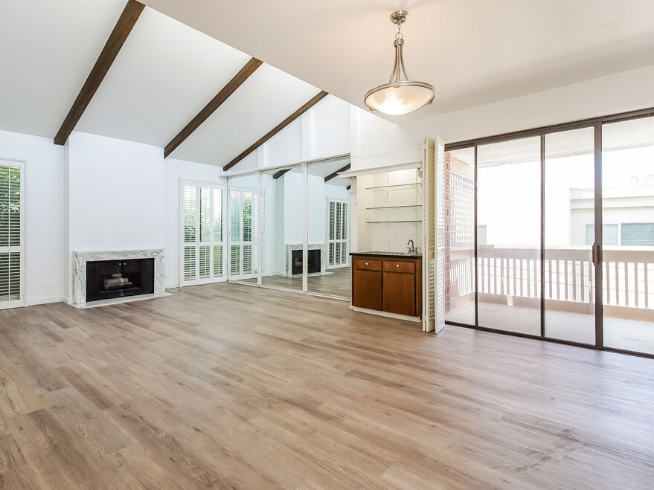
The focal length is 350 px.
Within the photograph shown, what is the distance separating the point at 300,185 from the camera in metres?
10.1

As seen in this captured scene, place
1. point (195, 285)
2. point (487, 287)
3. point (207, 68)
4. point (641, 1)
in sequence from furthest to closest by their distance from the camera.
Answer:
1. point (195, 285)
2. point (207, 68)
3. point (487, 287)
4. point (641, 1)

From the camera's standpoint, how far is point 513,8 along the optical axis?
255 centimetres

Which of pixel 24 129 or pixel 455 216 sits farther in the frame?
pixel 24 129

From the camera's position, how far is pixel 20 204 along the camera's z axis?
5.64 meters

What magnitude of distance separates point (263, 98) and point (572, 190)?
5.10 m

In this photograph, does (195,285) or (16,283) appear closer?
(16,283)

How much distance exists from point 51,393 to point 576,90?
221 inches

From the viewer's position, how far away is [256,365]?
3.17 m

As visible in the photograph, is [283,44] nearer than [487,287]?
Yes

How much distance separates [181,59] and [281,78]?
166cm

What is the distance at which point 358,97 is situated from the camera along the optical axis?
4233 mm

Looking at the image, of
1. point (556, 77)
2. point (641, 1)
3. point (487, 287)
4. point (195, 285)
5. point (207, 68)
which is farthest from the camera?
point (195, 285)

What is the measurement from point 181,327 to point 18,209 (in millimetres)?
3757

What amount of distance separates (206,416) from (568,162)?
14.0 ft

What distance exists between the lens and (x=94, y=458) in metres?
1.83

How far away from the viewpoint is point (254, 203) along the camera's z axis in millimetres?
8949

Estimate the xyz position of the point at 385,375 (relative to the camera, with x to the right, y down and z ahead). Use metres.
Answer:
(0.50, 1.11, 2.93)

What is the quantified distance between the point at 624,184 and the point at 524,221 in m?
0.96

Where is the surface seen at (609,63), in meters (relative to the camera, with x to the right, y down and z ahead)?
(2.67, -1.71, 3.30)

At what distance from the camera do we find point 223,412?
91.7 inches

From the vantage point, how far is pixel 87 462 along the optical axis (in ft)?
5.90

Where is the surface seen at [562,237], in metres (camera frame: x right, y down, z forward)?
(2.61, -0.08, 3.85)
